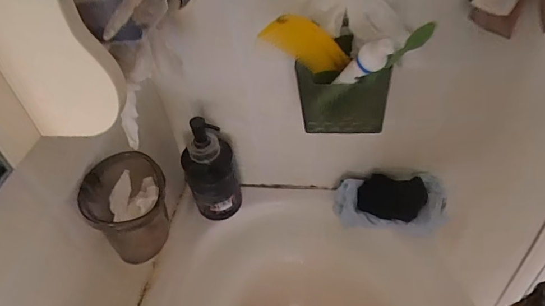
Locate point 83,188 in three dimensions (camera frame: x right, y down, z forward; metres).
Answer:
(-0.198, 0.037, 0.418)

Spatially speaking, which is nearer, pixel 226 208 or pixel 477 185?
pixel 226 208

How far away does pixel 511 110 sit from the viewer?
65.9cm

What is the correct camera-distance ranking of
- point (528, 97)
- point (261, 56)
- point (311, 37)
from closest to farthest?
1. point (311, 37)
2. point (261, 56)
3. point (528, 97)

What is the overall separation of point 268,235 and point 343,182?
156 millimetres

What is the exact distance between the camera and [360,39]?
1.606 ft

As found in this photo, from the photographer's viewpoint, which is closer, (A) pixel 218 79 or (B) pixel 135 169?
(B) pixel 135 169

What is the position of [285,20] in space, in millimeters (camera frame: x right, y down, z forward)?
(13, -130, 391)

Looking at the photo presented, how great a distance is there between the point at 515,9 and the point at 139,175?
1.469 feet

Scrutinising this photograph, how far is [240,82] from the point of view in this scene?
0.570 metres

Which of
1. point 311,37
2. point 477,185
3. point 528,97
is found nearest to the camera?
point 311,37

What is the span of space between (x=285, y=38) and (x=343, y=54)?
0.085m

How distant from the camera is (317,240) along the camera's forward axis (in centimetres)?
68.2

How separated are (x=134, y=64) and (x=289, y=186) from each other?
42.0cm

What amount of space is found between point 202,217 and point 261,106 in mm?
214

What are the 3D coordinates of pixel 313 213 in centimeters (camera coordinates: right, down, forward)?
(7.1, 10.4, 68.9)

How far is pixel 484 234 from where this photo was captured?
906mm

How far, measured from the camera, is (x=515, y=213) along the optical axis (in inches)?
33.27

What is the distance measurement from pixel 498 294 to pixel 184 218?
0.861m

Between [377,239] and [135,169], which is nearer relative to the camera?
[135,169]

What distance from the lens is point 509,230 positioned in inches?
34.85

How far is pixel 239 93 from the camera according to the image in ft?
1.933

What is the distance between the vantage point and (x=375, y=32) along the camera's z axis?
0.481 metres
